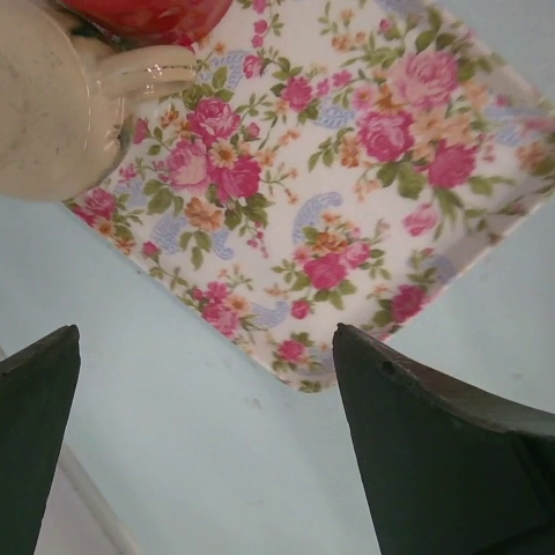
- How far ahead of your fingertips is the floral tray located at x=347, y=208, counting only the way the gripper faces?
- approx. 0.124 m
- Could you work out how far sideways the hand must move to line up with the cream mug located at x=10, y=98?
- left by 0.086 m
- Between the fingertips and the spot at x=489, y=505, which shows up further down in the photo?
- the spot at x=489, y=505
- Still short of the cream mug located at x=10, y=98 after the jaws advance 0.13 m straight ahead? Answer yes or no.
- no
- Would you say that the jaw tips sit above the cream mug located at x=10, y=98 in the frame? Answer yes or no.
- no
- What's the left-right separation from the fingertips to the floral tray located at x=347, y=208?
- right by 0.084 m
